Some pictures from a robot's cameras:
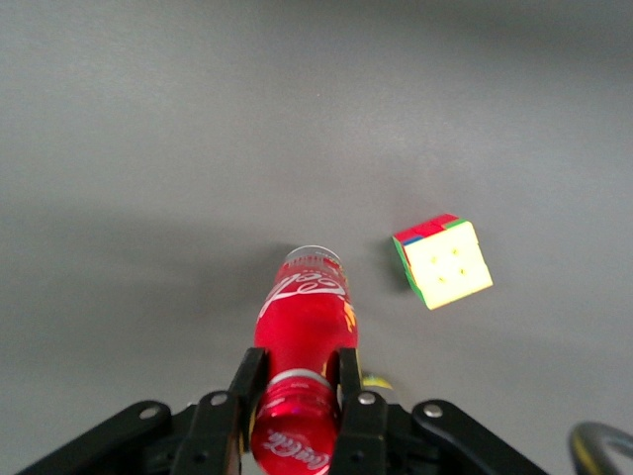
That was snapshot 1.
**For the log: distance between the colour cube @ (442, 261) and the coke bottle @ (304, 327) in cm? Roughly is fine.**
18 centimeters

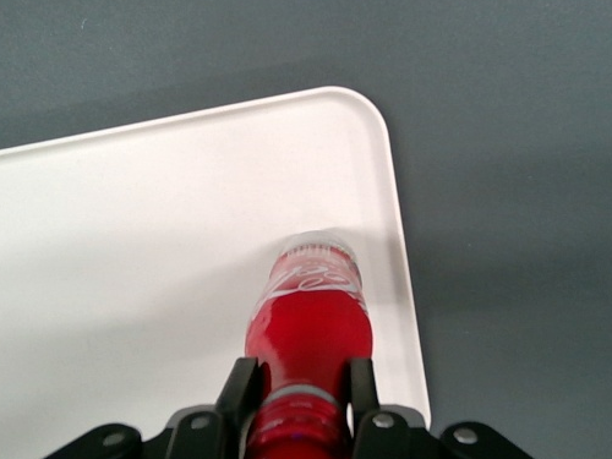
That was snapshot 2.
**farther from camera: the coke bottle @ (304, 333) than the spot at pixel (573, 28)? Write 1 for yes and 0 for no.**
0

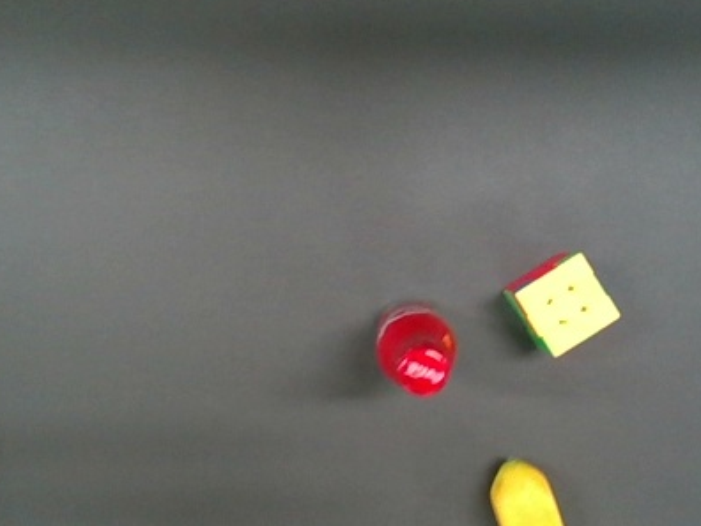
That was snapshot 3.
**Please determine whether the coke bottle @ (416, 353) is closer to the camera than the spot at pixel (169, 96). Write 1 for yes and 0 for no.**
1

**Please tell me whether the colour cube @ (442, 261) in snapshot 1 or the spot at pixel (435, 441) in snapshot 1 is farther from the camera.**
the colour cube @ (442, 261) in snapshot 1

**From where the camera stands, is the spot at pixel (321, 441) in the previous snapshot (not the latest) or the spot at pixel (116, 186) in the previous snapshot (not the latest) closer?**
the spot at pixel (321, 441) in the previous snapshot (not the latest)

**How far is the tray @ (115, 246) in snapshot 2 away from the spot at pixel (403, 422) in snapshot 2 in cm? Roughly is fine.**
26 centimeters

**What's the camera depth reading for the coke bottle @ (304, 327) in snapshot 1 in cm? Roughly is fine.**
16 centimeters

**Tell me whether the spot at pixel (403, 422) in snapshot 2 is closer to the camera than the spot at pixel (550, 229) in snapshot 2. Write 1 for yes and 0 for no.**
1

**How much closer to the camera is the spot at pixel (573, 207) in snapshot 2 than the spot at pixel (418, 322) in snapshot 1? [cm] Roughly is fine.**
7 centimeters

